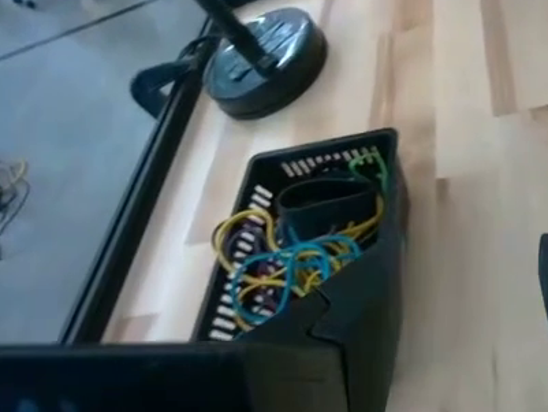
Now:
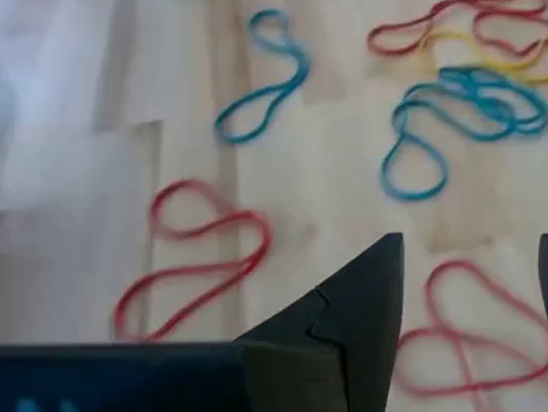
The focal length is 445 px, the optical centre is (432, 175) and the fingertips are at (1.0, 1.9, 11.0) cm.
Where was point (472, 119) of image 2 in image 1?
out of view
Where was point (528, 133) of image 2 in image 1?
out of view
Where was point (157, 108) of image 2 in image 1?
[547, 93]
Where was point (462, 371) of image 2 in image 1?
out of view
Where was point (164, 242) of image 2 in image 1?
out of view
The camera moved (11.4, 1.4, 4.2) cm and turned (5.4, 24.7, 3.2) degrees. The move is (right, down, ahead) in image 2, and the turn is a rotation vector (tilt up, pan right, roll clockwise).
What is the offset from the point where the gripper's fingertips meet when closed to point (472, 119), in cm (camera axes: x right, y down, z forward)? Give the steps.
In image 1: out of view, so can't triangulate
Depth ≈ 26.5 cm
Right of the camera = (x - centre x) × depth / focal length = (472 - 432) × 26.5 / 445 = 2.4 cm
Down from the camera = (y - centre y) × depth / focal length = (119 - 175) × 26.5 / 445 = -3.3 cm
From the fingertips = (right, down, depth) - fingertips = (2.4, -3.3, 26.5) - (1.0, 1.9, 11.0) = (1.4, -5.2, 15.5) cm
If I closed now, would that point be between the fingertips? no
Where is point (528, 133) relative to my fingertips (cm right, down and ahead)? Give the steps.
In image 1: out of view, so can't triangulate
Depth ≈ 25.6 cm
Right of the camera = (x - centre x) × depth / focal length = (528 - 432) × 25.6 / 445 = 5.5 cm
Down from the camera = (y - centre y) × depth / focal length = (133 - 175) × 25.6 / 445 = -2.4 cm
From the fingertips = (right, down, depth) - fingertips = (5.5, -2.4, 25.6) - (1.0, 1.9, 11.0) = (4.5, -4.3, 14.6) cm
If I closed now, would that point be between the fingertips? no
